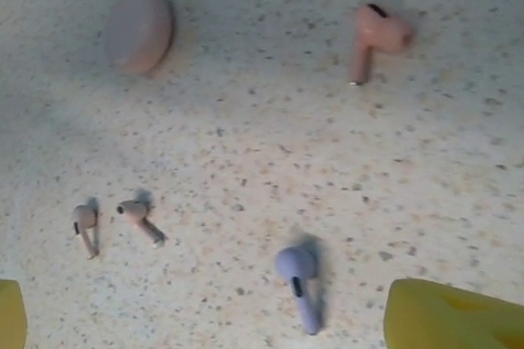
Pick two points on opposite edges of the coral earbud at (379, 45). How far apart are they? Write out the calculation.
Physical size ≈ 1.9 cm
Edge pixels: (354, 43), (405, 48)
Size in pixels = √((405 − 354)² + (48 − 43)²) = 51 px
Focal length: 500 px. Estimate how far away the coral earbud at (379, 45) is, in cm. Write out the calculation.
Depth = focal length × physical size ÷ size in pixels = 500 × 1.9 ÷ 51 = 18.6 cm
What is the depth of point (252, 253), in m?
0.220
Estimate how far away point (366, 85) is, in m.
0.193
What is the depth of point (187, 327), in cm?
24.1
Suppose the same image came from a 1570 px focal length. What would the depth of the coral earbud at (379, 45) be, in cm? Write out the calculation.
Depth = focal length × physical size ÷ size in pixels = 1570 × 1.9 ÷ 51 = 58.5 cm
